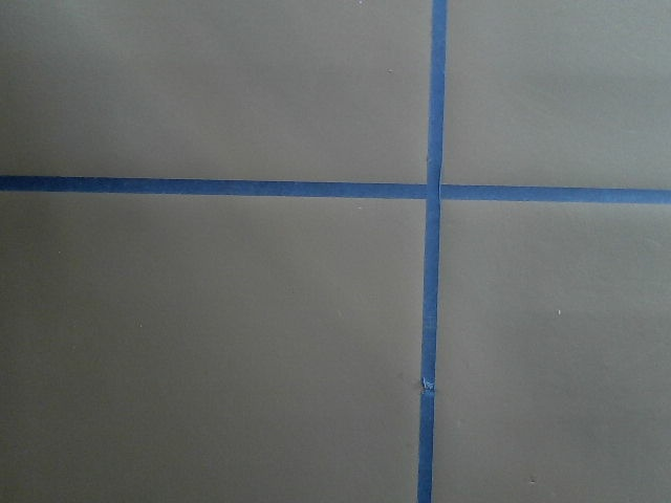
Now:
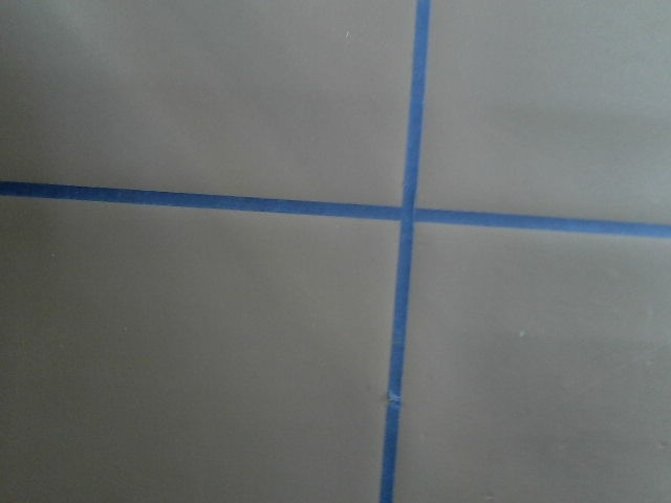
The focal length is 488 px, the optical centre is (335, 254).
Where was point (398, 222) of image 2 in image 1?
[424, 200]
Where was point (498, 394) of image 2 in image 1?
[536, 377]
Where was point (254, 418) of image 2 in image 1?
[281, 414]
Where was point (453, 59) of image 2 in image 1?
[475, 22]
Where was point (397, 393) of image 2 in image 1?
[431, 380]
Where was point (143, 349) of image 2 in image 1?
[160, 347]
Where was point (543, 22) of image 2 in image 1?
out of view
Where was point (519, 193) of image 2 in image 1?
[551, 163]
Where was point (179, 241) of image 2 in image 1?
[193, 231]
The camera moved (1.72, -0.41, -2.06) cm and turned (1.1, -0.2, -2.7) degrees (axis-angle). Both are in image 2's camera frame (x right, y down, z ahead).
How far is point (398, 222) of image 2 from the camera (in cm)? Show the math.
Same point in image 1: (424, 200)
Lens distortion: small
Without the rotation = (424, 200) rotated by (-1.1, 0.2, 2.7) degrees = (428, 214)
Shift in x = 428 - 398 = 30 px
Pixels from centre = 428 - 335 = 93 px
Depth = (focal length × move right - pixels from centre × move ahead) / shift = (488 × 1.72 - 93 × (-2.06)) / 30 = (839.36 - (-191.58)) / 30 = 1030.94 / 30 = 34.4 cm
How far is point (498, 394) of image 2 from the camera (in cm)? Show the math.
Same point in image 1: (536, 377)
Lens distortion: small
Without the rotation = (536, 377) rotated by (-1.1, 0.2, 2.7) degrees = (533, 397)
Shift in x = 533 - 498 = 35 px
Pixels from centre = 533 - 335 = 198 px
Depth = (focal length × move right - pixels from centre × move ahead) / shift = (488 × 1.72 - 198 × (-2.06)) / 35 = (839.36 - (-407.88)) / 35 = 1247.24 / 35 = 35.6 cm
